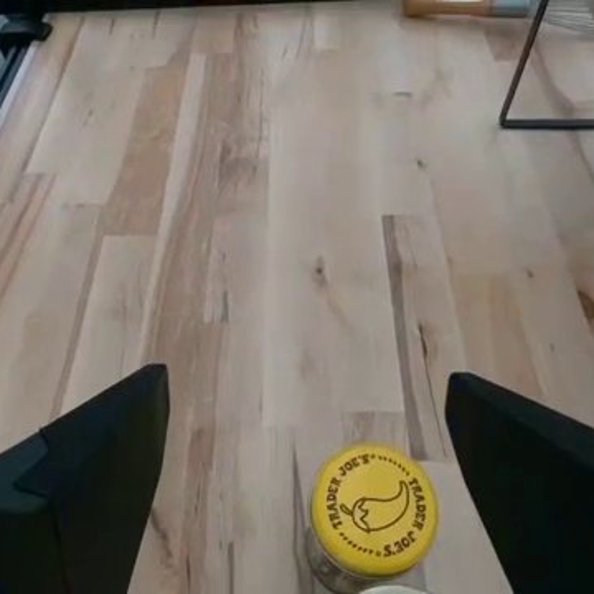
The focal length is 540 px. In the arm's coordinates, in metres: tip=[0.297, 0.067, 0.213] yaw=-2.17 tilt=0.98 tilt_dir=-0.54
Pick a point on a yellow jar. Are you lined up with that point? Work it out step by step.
Yellow jar: pixel (375, 504)
Going straight down, the gripper lands at: (314, 527)
Error right in the picture ~ 0.024 m
Error up in the picture ~ 0.008 m
Picture right, in the arm's axes = (cos(yaw), sin(yaw)) = (cos(-2.17), sin(-2.17)) = (-0.564, -0.826)
Picture up, in the arm's axes = (-sin(yaw), cos(yaw)) = (0.826, -0.564)
Move = error right * picture right + error up * picture up = 0.024 * (-0.564, -0.826) + 0.008 * (0.826, -0.564) = (-0.007, -0.024) m
Target = tip + move = (0.297, 0.067) + (-0.007, -0.024) = (0.290, 0.043) m
Distance to move = sqrt((-0.007)**2 + (-0.024)**2) = 0.025 m
Lined up (within 0.02 m)? 0.025 >= 0.02, so no
